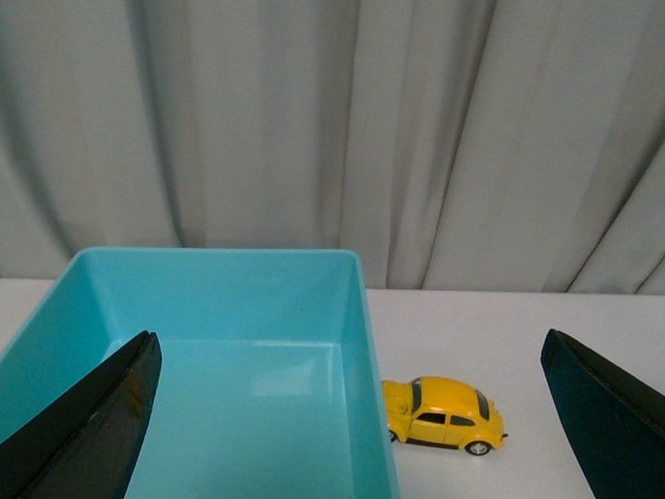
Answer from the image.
**What's the lateral misalignment of the beetle at (445, 416) relative to the jaws, in inches?**
Right 3.8 inches.

**How far ahead, along the approach direction, is the beetle at (445, 416) from the gripper fingers, in inches?**
6.1 inches.

